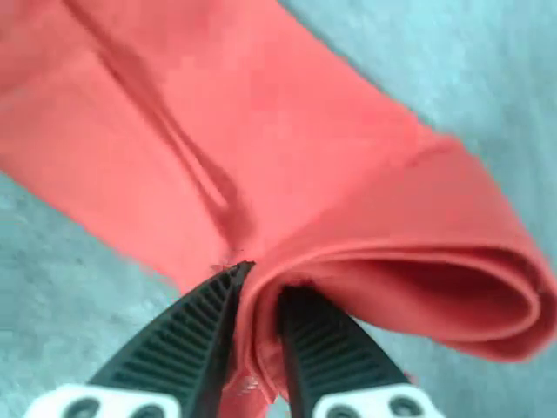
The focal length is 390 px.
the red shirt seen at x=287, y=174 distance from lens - 19.2 cm
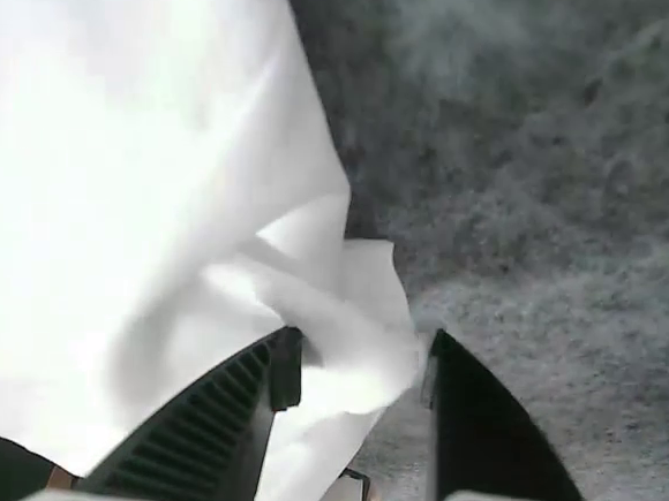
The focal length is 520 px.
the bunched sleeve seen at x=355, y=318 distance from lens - 12.9 cm
